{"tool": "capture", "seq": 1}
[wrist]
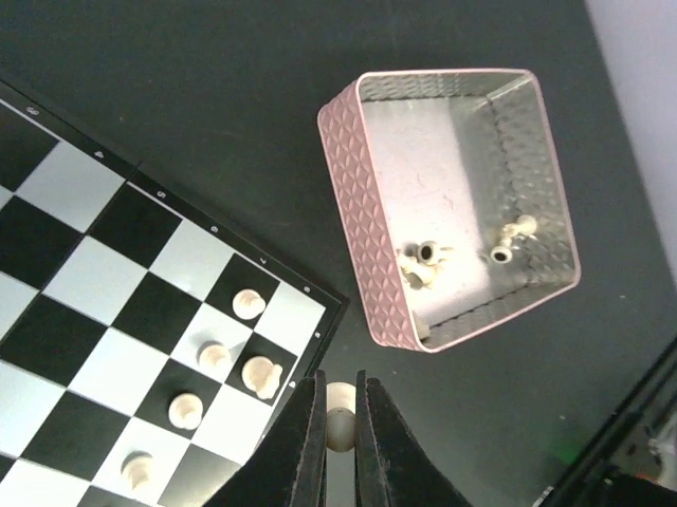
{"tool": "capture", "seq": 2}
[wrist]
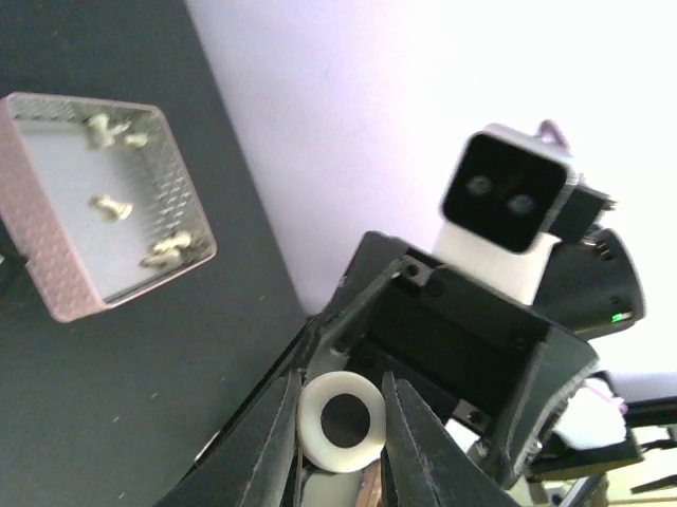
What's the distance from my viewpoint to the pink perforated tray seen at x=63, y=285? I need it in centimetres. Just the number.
31.4

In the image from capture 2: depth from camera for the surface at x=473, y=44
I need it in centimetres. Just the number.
61.1

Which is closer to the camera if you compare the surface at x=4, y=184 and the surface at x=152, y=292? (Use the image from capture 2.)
surface at x=4, y=184

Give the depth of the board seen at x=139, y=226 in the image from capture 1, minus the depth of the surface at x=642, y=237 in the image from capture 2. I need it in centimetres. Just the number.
-42.3

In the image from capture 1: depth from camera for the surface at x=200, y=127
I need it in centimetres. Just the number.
23.9

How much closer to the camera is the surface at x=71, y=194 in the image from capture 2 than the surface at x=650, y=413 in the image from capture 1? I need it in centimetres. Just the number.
7.4

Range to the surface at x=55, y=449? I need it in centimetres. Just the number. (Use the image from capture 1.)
18.1

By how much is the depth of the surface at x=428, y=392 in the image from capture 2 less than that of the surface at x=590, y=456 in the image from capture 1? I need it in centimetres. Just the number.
20.5

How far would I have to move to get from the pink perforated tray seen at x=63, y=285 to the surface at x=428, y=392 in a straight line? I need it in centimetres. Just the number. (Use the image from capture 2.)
28.5

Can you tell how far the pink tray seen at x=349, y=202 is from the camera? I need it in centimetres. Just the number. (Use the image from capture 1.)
26.5

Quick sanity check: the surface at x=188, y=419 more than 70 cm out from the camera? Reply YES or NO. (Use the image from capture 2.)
NO

